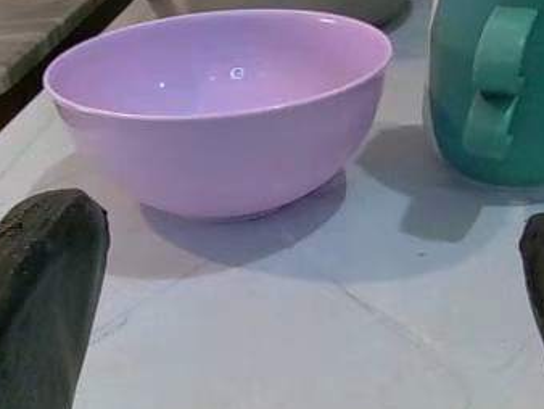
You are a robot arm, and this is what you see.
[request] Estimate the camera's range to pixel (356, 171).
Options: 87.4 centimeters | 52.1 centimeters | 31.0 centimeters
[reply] 31.0 centimeters
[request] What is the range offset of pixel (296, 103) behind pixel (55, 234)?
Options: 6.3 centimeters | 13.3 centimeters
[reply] 13.3 centimeters
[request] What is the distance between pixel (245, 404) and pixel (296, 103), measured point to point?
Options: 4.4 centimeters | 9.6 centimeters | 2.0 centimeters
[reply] 9.6 centimeters
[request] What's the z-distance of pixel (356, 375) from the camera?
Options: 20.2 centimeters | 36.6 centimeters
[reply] 20.2 centimeters
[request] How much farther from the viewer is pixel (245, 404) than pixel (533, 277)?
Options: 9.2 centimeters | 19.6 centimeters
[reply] 9.2 centimeters
